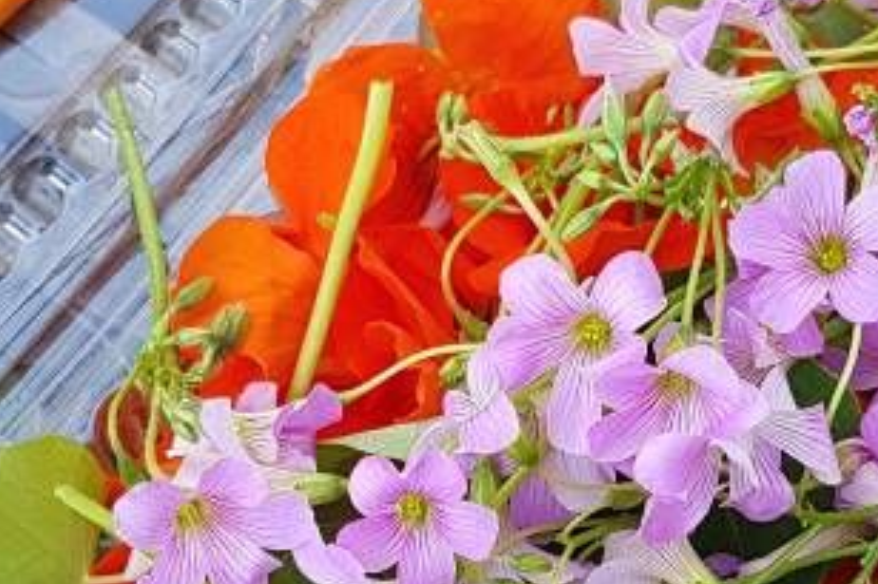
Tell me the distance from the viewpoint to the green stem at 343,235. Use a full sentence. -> The green stem at 343,235 has a depth from the camera of 0.369 m.
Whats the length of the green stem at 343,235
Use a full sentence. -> Measured along its longest side, the green stem at 343,235 is about 0.032 m.
